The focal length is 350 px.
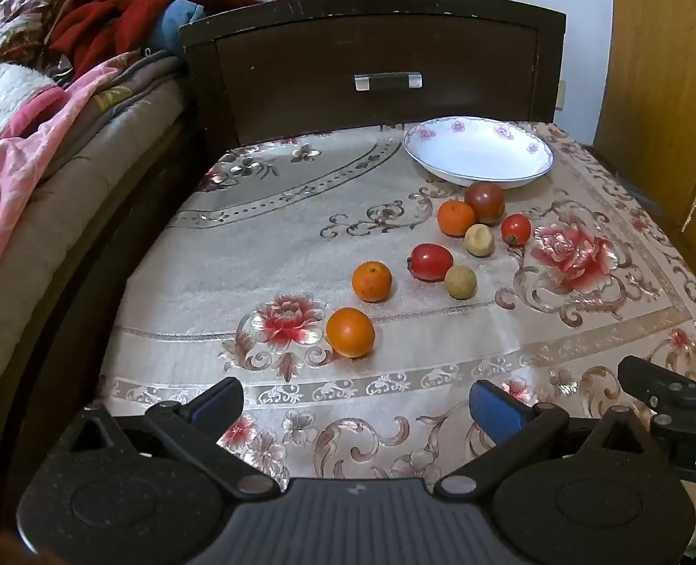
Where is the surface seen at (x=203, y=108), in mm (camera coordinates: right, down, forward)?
(-213, -259, 435)

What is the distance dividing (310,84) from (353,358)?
383mm

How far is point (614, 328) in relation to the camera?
219 millimetres

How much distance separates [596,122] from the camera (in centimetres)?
79.8

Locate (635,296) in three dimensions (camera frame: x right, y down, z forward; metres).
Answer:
(0.260, 0.009, 0.234)

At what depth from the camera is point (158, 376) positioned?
0.228 meters

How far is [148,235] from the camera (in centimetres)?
33.0

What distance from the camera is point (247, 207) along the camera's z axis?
1.249 ft

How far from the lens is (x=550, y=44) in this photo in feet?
1.175

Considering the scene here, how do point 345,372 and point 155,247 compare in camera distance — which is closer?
point 345,372

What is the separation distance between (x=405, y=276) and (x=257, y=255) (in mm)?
140

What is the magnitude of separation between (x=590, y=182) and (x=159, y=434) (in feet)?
1.623

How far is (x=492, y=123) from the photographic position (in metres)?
0.421

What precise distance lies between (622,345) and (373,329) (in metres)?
0.204

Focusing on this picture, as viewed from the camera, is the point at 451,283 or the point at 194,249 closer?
the point at 451,283

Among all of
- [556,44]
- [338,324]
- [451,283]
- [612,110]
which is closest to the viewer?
[338,324]

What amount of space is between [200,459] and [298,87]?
1.574 feet

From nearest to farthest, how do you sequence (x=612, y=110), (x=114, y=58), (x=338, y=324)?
(x=338, y=324)
(x=114, y=58)
(x=612, y=110)

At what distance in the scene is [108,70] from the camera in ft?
0.966

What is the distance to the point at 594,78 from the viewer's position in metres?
0.701

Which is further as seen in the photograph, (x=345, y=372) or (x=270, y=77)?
(x=270, y=77)

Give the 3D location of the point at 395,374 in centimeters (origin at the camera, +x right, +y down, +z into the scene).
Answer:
(3.2, 6.2, 22.6)

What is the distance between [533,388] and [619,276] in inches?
6.29
